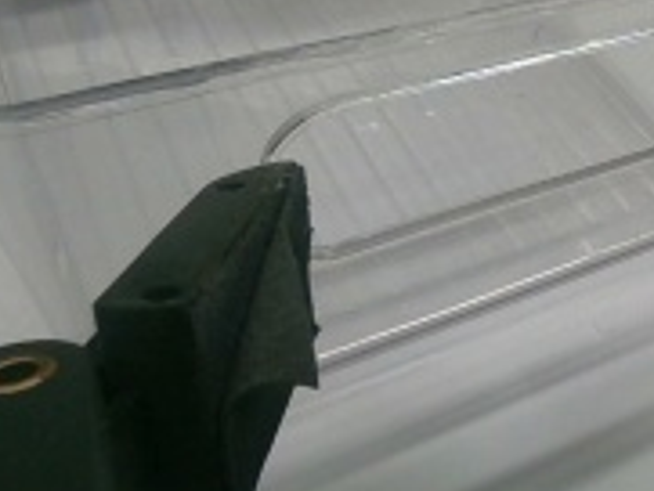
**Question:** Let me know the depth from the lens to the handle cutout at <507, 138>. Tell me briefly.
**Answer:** 19.9 cm, roughly.

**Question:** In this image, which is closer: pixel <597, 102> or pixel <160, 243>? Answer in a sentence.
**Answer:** Pixel <160, 243> is the nearer one.

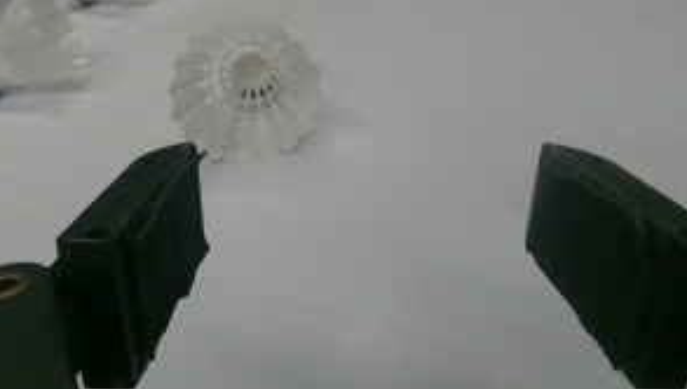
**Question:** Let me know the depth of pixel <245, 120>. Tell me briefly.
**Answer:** 22.9 cm, roughly.

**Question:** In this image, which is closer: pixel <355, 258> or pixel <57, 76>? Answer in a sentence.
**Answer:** Pixel <355, 258> is the nearer one.

